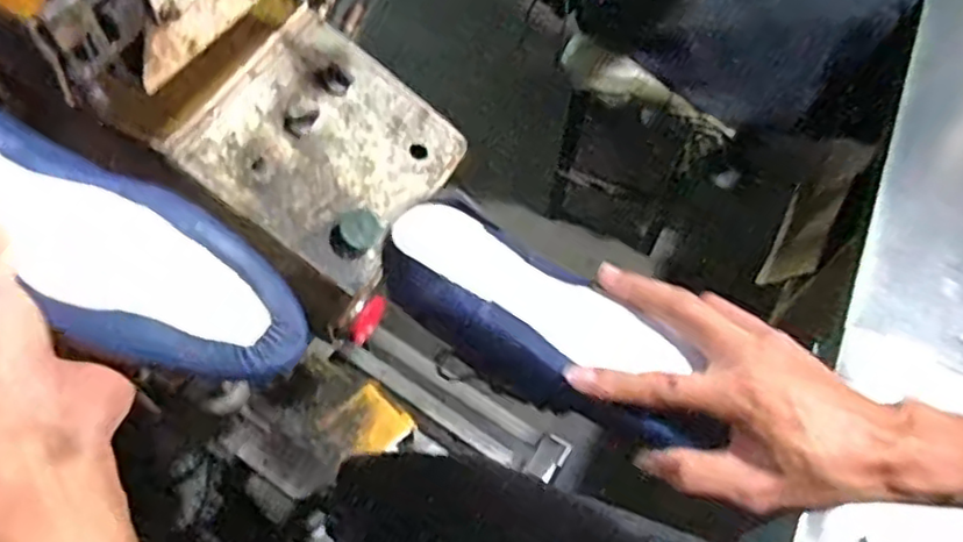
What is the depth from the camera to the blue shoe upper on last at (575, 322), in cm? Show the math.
Opposite edges: (388, 232), (721, 445)
Actual span parallel to the image plane ≈ 24.7 cm
Span in pixels = √((721 − 388)² + (445 − 232)²) = 395 px
Focal length ≈ 740 px
Distance = focal length × actual span / span in pixels = 740 × 24.7 / 395 = 46.3 cm
